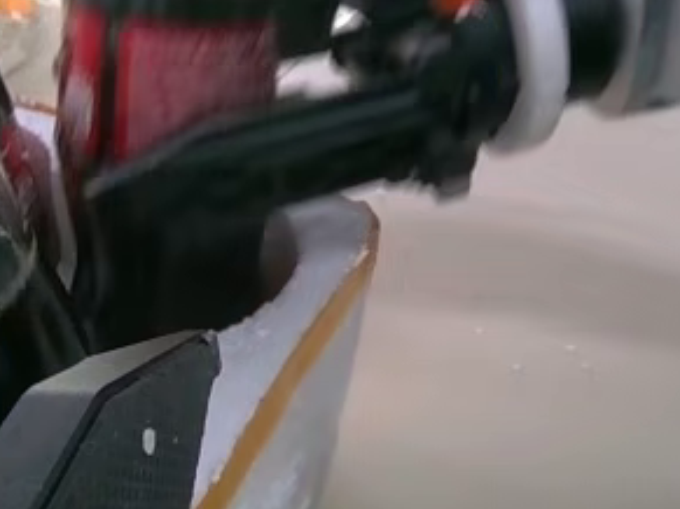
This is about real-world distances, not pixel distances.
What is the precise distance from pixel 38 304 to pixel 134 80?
0.06 m

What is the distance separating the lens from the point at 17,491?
6.7 centimetres

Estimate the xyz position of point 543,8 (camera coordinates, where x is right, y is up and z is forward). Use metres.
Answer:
(0.051, 0.062, 0.229)

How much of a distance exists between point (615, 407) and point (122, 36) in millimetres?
231

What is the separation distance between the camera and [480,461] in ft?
1.05

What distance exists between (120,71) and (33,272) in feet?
0.18

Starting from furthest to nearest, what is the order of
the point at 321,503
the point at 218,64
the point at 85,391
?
the point at 321,503 > the point at 218,64 > the point at 85,391

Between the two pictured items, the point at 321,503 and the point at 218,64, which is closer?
the point at 218,64

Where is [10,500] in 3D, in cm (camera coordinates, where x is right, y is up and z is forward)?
(-2.3, -1.7, 6.7)

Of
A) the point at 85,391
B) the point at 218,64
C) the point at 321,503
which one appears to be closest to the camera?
the point at 85,391

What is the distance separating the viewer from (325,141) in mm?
223

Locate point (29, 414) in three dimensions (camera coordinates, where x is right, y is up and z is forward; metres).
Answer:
(-0.025, -0.013, 0.077)

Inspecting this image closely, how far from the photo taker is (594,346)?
37.5 centimetres

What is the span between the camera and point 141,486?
8.1 cm

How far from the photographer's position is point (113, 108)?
21.6 cm

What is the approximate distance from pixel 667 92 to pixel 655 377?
0.14 m

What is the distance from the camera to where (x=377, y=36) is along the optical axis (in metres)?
0.25

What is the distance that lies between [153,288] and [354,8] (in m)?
0.10

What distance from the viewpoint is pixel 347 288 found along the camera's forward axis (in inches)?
9.30

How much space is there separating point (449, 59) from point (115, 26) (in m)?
0.08

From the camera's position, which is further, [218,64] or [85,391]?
[218,64]

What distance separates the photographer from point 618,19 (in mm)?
247
